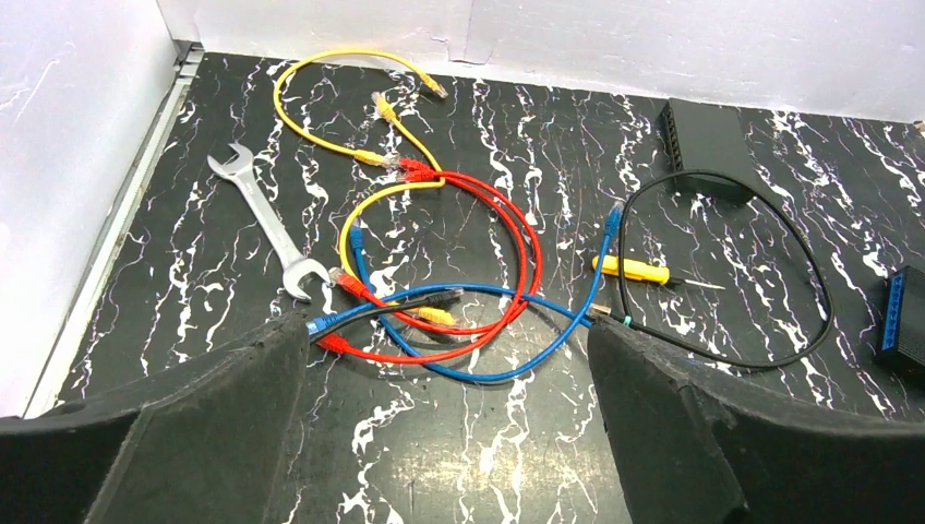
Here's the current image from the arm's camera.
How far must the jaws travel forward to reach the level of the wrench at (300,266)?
21.3 centimeters

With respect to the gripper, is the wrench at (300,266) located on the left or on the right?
Left

